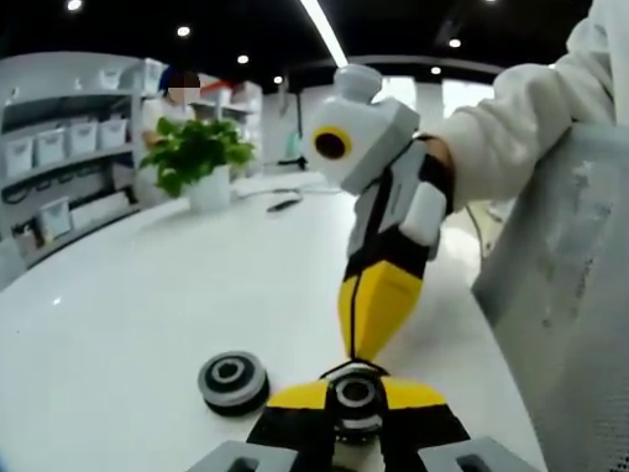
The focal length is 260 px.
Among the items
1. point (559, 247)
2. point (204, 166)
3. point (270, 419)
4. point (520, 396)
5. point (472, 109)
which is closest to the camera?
point (270, 419)

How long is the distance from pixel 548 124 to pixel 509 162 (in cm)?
5.9

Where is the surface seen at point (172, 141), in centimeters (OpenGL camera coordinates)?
(-41.5, 27.6, -64.7)

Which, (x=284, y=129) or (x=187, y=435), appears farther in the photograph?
(x=284, y=129)

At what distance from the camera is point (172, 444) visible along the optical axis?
9.6 centimetres

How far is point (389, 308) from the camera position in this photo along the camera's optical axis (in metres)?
0.120

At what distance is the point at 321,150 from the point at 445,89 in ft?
18.329

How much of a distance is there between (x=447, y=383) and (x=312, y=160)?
0.579 feet

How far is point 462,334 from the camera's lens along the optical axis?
16.2cm

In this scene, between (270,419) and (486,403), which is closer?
(270,419)

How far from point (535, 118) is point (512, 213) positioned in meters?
0.098

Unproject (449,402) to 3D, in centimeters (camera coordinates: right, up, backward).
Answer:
(7.2, -9.2, -11.0)

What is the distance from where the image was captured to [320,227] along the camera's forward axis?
0.456m

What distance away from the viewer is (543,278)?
0.161m

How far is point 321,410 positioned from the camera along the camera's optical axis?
0.075 meters

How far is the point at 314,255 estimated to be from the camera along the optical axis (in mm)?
338

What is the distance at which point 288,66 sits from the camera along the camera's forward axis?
4.340 m
